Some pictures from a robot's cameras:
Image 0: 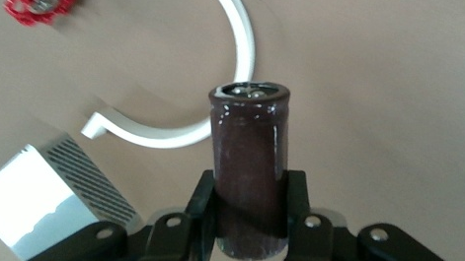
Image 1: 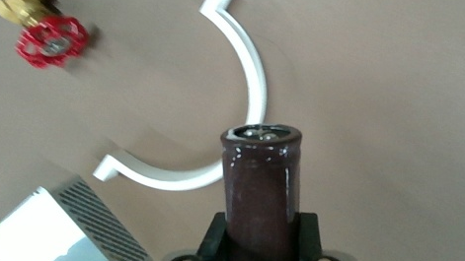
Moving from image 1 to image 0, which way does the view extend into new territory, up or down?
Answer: down
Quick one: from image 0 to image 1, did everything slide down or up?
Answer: down
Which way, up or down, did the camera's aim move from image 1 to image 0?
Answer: down
